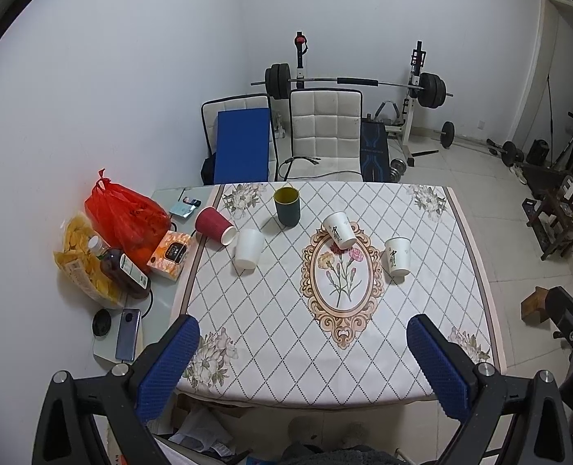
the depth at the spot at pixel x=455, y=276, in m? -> 0.577 meters
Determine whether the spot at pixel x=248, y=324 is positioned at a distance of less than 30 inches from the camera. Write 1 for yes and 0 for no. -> 1
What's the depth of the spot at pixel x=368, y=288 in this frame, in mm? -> 599 millimeters
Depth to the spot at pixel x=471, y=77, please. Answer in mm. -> 1642 millimeters
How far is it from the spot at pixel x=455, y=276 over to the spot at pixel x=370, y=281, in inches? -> 10.0 inches
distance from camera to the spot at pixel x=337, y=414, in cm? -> 91.3 centimeters
